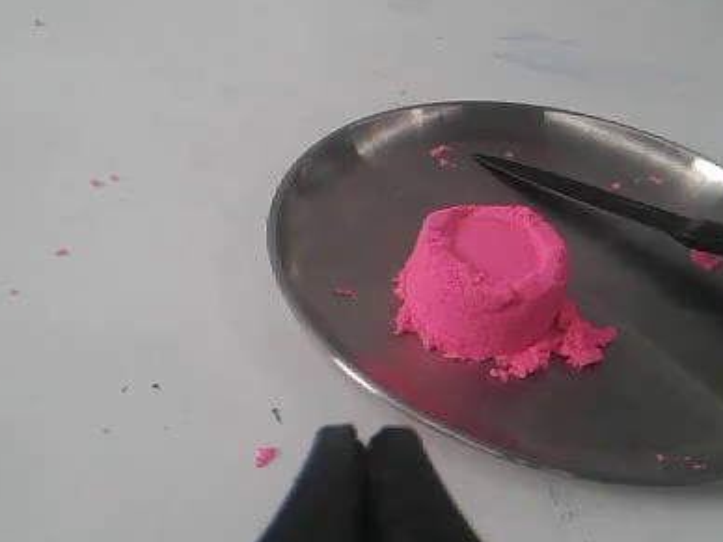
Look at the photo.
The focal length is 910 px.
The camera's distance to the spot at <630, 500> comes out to 33.6 cm.
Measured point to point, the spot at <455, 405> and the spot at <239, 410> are 8.3 cm apart.
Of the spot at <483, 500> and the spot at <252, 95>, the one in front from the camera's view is the spot at <483, 500>.
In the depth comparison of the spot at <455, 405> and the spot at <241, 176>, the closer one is the spot at <455, 405>.
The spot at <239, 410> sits 34.6 cm from the camera.
